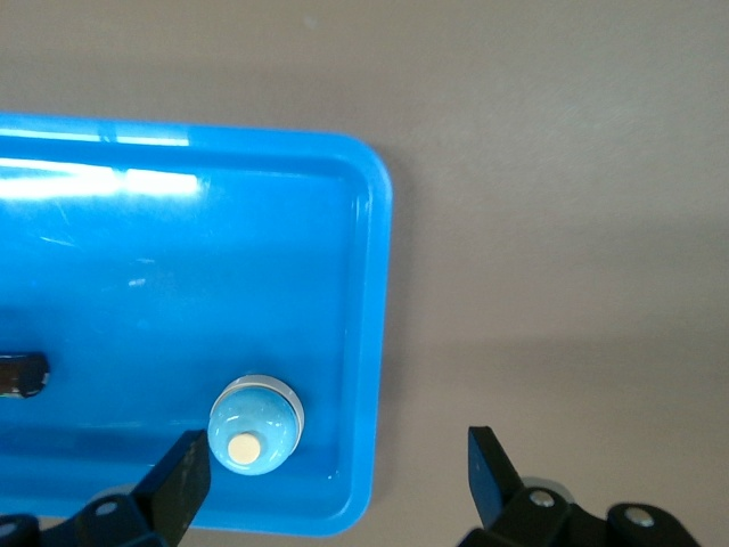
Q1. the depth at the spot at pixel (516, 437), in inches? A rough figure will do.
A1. 12 in.

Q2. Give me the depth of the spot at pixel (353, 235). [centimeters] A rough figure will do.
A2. 29 cm.

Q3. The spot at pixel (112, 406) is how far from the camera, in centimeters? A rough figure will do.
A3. 31 cm.

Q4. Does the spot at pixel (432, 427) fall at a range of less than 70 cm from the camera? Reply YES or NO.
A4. YES.

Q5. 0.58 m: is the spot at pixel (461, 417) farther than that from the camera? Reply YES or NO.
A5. NO.

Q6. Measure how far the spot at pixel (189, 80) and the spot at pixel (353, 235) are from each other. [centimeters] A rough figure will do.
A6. 15 cm.

